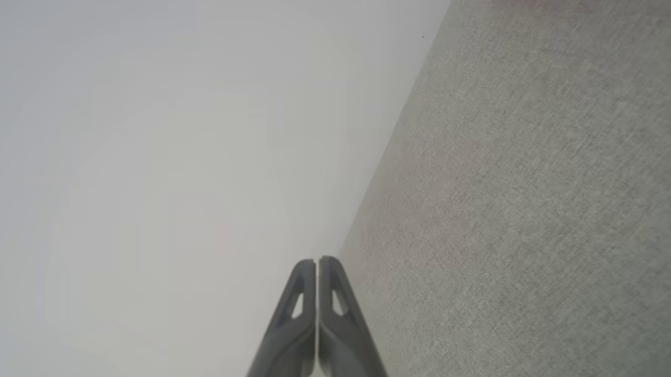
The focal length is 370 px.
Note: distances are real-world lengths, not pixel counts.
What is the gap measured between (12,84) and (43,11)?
101mm

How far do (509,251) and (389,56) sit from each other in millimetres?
400

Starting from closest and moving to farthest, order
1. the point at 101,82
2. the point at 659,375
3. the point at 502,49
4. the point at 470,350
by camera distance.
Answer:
1. the point at 659,375
2. the point at 470,350
3. the point at 502,49
4. the point at 101,82

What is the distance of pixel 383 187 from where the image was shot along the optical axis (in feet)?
1.224

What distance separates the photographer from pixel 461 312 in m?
0.208

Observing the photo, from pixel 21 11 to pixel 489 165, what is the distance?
52.7cm

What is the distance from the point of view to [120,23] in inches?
16.97

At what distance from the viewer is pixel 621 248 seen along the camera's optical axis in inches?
5.51

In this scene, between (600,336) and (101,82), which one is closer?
(600,336)

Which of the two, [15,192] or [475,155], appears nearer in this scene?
[475,155]

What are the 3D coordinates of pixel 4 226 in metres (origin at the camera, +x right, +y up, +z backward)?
(-0.483, -0.055, -0.489)

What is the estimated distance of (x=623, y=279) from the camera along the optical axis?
0.136 meters

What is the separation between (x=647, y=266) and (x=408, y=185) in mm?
190

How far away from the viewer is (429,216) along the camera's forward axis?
0.265 meters

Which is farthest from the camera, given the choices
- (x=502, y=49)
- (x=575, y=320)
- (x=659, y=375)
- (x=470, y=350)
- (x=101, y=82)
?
(x=101, y=82)

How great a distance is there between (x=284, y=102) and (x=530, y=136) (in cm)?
37.1

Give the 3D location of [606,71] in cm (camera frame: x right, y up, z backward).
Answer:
(11.7, 5.0, -16.5)

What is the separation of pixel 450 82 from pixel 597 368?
0.222 m

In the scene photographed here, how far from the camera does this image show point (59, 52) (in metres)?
0.427

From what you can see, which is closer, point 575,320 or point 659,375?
point 659,375

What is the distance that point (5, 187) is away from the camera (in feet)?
1.542

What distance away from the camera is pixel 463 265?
0.217 m

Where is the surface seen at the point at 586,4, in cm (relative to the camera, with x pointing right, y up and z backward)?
(12.2, 9.0, -18.6)
